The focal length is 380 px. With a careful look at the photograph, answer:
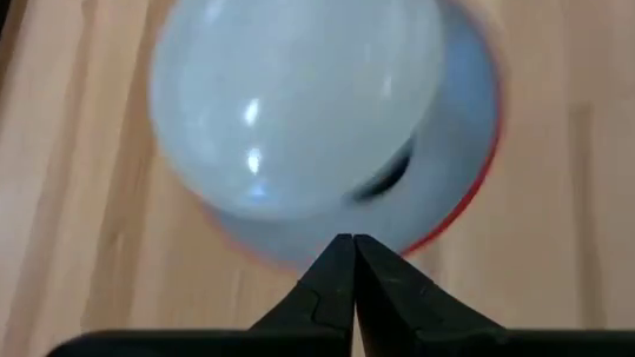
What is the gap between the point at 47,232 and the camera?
25.3 cm

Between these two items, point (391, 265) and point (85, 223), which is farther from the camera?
point (85, 223)

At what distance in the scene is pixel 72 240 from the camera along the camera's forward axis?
25.3 centimetres

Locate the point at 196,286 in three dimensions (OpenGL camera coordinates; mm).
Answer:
(-79, -71, -247)

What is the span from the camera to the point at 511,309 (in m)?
0.248

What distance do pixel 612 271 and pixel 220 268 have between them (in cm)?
26.5

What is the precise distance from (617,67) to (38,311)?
448 mm

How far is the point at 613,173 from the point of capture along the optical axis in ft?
0.892

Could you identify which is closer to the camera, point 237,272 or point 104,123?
point 237,272

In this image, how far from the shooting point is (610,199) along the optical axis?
267 mm

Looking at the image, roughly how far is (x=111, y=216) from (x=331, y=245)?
21.5 cm

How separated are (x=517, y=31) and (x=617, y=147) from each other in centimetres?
11.4

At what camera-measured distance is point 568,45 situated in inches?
11.62

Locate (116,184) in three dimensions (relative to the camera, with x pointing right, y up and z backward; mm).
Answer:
(-139, -4, -262)

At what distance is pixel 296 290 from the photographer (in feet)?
0.230

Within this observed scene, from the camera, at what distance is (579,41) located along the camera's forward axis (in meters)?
0.296

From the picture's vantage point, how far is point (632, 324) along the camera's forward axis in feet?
0.813

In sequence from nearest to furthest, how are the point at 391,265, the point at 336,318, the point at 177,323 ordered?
the point at 336,318
the point at 391,265
the point at 177,323

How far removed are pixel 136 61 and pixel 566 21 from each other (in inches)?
13.15

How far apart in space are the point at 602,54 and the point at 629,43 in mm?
26

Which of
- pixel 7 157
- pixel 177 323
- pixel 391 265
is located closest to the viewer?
pixel 391 265

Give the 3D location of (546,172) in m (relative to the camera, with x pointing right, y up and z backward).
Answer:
(0.164, 0.004, -0.271)

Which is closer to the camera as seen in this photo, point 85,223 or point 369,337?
point 369,337
